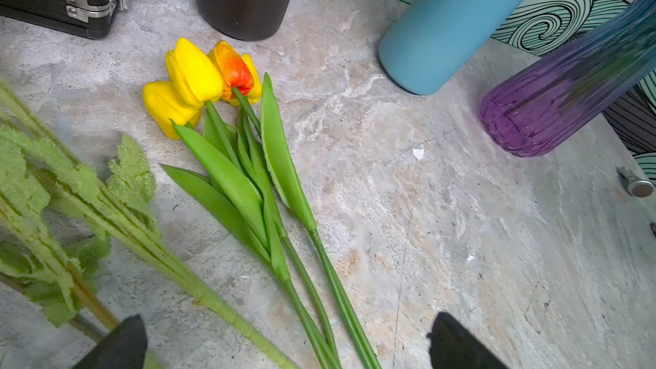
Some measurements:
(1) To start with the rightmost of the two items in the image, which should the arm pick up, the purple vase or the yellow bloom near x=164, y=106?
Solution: The purple vase
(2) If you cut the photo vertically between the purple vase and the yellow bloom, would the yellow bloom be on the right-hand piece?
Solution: No
